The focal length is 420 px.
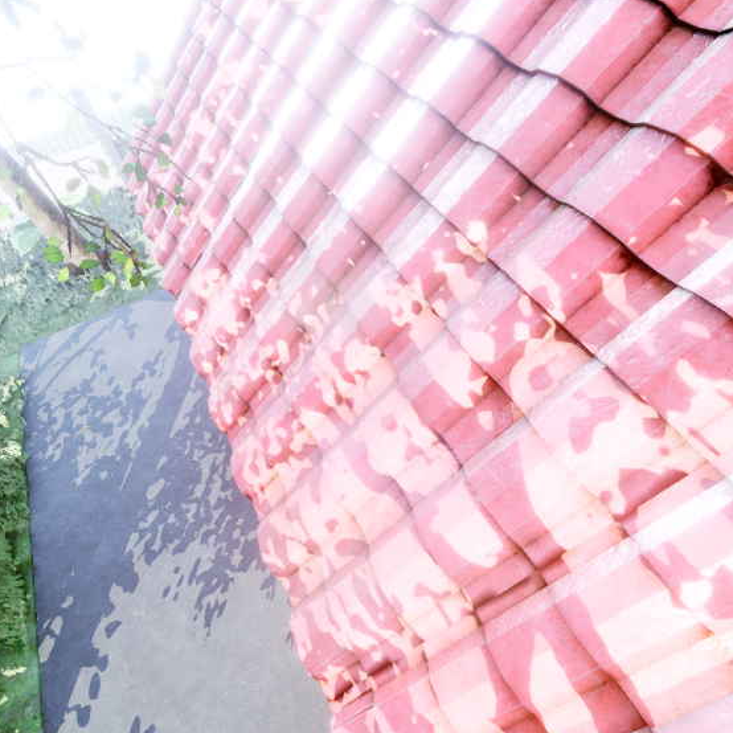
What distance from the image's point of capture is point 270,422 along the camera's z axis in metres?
3.21

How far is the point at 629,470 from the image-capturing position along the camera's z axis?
1.77 meters

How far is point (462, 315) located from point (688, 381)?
40.2 inches

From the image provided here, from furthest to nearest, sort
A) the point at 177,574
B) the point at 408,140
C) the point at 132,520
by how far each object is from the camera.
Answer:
the point at 132,520, the point at 177,574, the point at 408,140

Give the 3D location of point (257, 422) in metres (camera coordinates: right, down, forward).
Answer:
(-0.88, 0.46, 3.37)

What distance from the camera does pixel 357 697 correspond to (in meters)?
2.48

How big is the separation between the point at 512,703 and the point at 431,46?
12.1 feet

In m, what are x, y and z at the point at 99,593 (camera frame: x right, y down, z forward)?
(-3.93, 3.34, 6.05)

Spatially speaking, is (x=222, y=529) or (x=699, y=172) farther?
(x=222, y=529)

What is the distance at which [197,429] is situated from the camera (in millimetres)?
7470

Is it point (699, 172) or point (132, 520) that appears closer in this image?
point (699, 172)

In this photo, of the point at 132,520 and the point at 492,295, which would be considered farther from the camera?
the point at 132,520

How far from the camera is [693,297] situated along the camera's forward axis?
1693 millimetres

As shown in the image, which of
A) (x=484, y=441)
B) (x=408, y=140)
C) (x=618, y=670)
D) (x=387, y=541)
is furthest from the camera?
(x=408, y=140)

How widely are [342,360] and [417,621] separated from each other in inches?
62.3

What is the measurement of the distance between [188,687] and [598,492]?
604cm

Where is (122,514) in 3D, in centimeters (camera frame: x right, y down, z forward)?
(-396, 240, 669)

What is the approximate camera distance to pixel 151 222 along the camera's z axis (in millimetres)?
5241

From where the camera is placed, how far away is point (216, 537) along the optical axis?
21.0 ft

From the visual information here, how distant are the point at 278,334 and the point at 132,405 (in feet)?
19.6

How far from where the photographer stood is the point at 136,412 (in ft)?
25.5

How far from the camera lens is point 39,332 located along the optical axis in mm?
9088

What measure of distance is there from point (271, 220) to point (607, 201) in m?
2.57
